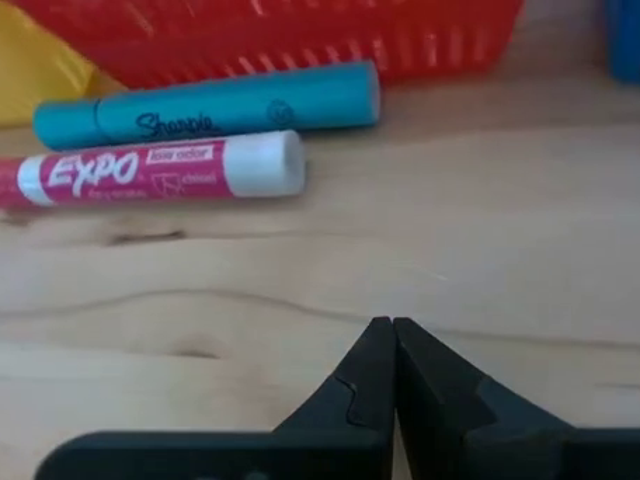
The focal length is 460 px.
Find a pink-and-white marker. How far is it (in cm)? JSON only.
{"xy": [128, 174], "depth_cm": 12.7}
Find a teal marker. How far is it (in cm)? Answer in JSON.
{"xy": [208, 103], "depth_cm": 13.2}
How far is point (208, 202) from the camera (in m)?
0.133
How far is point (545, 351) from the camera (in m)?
0.095
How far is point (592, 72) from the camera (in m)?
0.122
